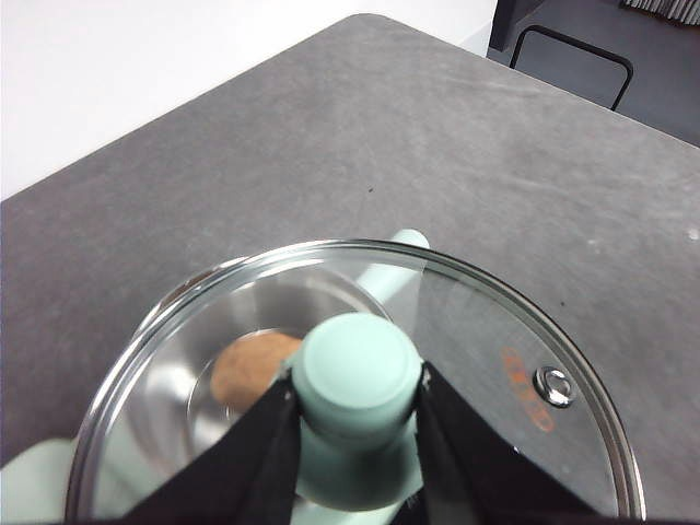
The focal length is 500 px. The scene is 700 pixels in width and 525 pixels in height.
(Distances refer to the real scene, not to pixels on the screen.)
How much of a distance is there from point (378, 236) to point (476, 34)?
3.456 ft

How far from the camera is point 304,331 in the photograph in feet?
0.566

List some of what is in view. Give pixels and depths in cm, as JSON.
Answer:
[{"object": "potato", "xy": [253, 369], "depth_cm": 16.7}]

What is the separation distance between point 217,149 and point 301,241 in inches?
7.15

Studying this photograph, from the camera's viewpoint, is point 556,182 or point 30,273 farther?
point 556,182

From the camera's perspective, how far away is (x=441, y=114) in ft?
2.270

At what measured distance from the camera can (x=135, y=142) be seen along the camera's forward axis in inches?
23.86

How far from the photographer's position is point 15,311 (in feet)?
1.473

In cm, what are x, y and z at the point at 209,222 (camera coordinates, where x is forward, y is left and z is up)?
(53.3, 15.9, 4.3)

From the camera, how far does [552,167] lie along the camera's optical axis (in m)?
0.634

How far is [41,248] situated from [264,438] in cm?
50.8

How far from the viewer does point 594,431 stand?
0.483 ft

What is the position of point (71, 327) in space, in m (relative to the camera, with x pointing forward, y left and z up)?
(0.442, 0.253, -0.057)

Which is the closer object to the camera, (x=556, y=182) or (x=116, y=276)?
(x=116, y=276)

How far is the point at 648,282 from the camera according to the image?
524mm

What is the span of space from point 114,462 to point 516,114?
688mm

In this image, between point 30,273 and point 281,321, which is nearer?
point 281,321

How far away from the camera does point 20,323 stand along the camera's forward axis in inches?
17.37
